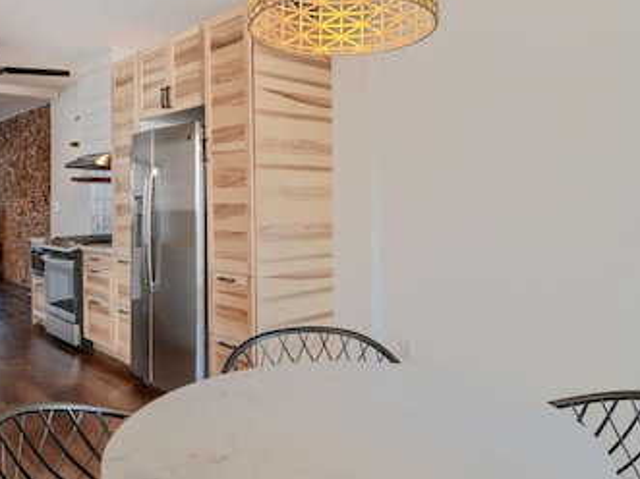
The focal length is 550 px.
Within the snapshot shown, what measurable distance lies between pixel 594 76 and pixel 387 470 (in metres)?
1.91

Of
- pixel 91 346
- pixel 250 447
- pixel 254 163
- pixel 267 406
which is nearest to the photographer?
pixel 250 447

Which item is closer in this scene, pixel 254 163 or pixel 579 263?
pixel 579 263

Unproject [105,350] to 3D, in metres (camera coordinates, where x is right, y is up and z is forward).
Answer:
(-1.69, -0.86, 4.40)

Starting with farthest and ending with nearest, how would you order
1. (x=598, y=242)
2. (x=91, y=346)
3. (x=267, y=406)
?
(x=91, y=346) > (x=598, y=242) > (x=267, y=406)

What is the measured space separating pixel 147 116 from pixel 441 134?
2.13 meters

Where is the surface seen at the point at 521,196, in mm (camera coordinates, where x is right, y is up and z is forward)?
(910, 206, 2520)

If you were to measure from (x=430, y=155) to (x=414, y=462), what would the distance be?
1.97m

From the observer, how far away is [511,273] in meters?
2.59

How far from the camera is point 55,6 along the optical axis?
11.4 feet

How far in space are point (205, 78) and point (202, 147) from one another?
42cm

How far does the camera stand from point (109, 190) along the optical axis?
5.56m

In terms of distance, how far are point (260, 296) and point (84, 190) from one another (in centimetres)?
385

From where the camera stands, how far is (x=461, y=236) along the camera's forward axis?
275 cm

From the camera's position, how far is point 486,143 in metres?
2.62

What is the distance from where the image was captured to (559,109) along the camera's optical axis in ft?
7.79

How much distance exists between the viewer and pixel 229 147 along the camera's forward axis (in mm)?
3133

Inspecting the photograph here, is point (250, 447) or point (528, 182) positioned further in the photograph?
point (528, 182)

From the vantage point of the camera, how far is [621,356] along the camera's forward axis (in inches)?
90.6

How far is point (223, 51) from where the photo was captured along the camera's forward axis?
123 inches

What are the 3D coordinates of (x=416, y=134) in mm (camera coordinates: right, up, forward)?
(510, 566, 2906)

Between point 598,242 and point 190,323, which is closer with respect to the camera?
point 598,242

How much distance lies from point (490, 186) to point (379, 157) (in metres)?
0.71
